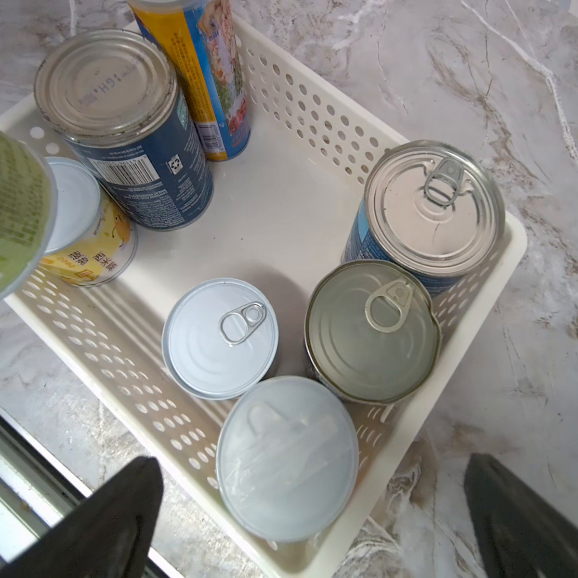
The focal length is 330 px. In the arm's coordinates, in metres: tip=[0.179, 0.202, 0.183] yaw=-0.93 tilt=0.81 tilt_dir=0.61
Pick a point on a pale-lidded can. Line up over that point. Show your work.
Pale-lidded can: at (286, 457)
Spot straight below the gripper: (312, 447)
Error right in the picture ≈ -0.013 m
Error up in the picture ≈ -0.004 m
Picture right, in the arm's axes = (cos(yaw), sin(yaw)) = (cos(-0.93), sin(-0.93)) = (0.598, -0.802)
Picture up, in the arm's axes = (-sin(yaw), cos(yaw)) = (0.802, 0.598)
Move = error right × picture right + error up × picture up = -0.013 × (0.598, -0.802) + (-0.004) × (0.802, 0.598) = (-0.011, 0.008) m
Target = tip + move = (0.179, 0.202) + (-0.011, 0.008) = (0.168, 0.210) m
Distance to move = √((-0.011)² + 0.008²) = 0.014 m
Lined up before the move (within 0.02 m)? 0.014 < 0.02, so yes
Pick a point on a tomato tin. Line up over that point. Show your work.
Tomato tin: at (372, 329)
Spot straight below the gripper: (312, 447)
Error right in the picture ≈ 0.031 m
Error up in the picture ≈ 0.055 m
Picture right, in the arm's axes = (cos(yaw), sin(yaw)) = (cos(-0.93), sin(-0.93)) = (0.598, -0.802)
Picture up, in the arm's axes = (-sin(yaw), cos(yaw)) = (0.802, 0.598)
Move = error right × picture right + error up × picture up = 0.031 × (0.598, -0.802) + 0.055 × (0.802, 0.598) = (0.063, 0.008) m
Target = tip + move = (0.179, 0.202) + (0.063, 0.008) = (0.242, 0.210) m
Distance to move = √(0.063² + 0.008²) = 0.064 m
Lined up before the move (within 0.02 m)? 0.064 ≥ 0.02, so no
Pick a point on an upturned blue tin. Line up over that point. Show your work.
Upturned blue tin: at (104, 84)
Spot straight below the gripper: (312, 447)
Error right in the picture ≈ -0.134 m
Error up in the picture ≈ 0.197 m
Picture right, in the arm's axes = (cos(yaw), sin(yaw)) = (cos(-0.93), sin(-0.93)) = (0.598, -0.802)
Picture up, in the arm's axes = (-sin(yaw), cos(yaw)) = (0.802, 0.598)
Move = error right × picture right + error up × picture up = -0.134 × (0.598, -0.802) + 0.197 × (0.802, 0.598) = (0.078, 0.225) m
Target = tip + move = (0.179, 0.202) + (0.078, 0.225) = (0.257, 0.427) m
Distance to move = √(0.078² + 0.225²) = 0.238 m
Lined up before the move (within 0.02 m)? 0.238 ≥ 0.02, so no
